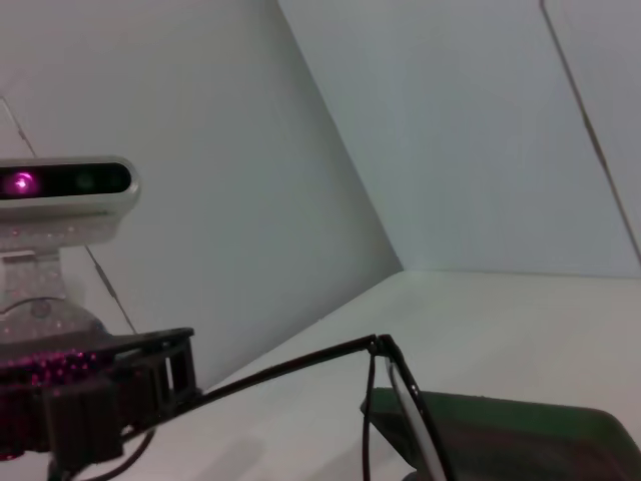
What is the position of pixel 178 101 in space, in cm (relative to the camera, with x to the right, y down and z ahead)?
(-18.7, -17.6, 76.6)

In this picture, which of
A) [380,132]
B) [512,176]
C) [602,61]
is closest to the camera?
[602,61]

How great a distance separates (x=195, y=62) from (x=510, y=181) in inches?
16.44

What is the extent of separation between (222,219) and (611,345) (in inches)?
19.12

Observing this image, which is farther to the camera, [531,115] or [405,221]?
[405,221]

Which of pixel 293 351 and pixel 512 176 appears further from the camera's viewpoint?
pixel 293 351

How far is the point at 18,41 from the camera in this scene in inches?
26.94

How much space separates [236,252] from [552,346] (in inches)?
16.64

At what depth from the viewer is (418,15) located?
0.628 metres

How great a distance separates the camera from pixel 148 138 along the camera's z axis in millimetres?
750

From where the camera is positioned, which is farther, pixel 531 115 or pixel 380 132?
pixel 380 132

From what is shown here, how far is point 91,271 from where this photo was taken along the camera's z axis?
721 mm

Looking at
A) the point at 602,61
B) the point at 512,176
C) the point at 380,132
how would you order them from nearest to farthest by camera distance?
the point at 602,61, the point at 512,176, the point at 380,132

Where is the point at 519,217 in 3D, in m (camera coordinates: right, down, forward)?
(0.207, -0.026, 0.658)

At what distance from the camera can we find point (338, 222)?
87.4 cm

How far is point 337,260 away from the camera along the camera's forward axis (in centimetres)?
87.4

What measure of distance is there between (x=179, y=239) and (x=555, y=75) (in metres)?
0.474

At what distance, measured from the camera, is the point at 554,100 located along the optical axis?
0.543 meters

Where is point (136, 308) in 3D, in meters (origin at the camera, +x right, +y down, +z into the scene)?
(-0.233, 0.081, 0.746)

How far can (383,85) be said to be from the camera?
2.414 feet

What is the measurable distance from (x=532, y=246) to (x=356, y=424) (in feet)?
0.912

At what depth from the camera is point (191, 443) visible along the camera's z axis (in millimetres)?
667

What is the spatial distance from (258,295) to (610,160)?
46.6 centimetres
